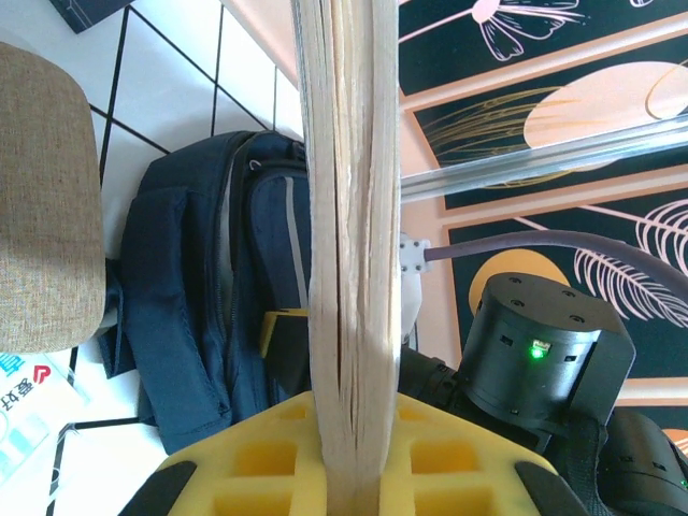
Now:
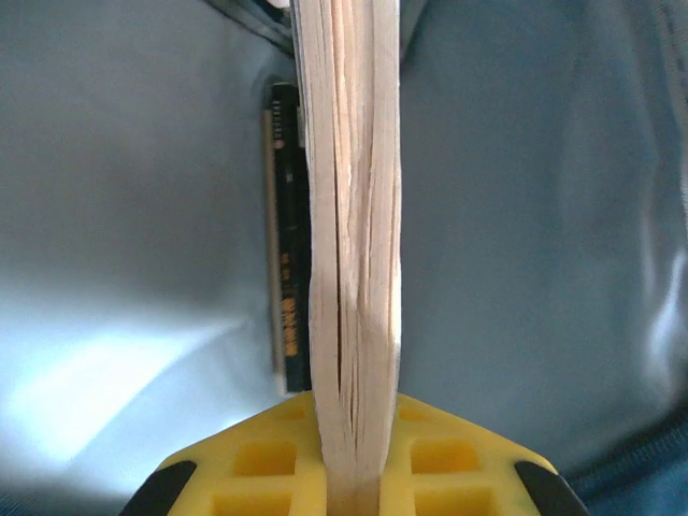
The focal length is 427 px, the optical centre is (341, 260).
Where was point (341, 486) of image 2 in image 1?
moved
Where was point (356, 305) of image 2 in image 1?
moved
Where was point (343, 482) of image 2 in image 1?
moved
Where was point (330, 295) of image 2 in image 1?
moved
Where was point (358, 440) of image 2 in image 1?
moved
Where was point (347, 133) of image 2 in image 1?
moved
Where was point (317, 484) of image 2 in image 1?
on the gripper
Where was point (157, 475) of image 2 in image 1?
on the gripper
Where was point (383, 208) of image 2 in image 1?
moved
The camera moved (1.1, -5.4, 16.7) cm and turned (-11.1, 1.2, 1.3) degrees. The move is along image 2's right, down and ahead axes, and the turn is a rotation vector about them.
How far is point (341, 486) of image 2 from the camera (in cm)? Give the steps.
In image 1: it moved, so can't triangulate
Depth ≈ 6.4 cm
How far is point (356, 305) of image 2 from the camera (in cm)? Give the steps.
In image 1: it moved, so can't triangulate
Depth ≈ 6.4 cm
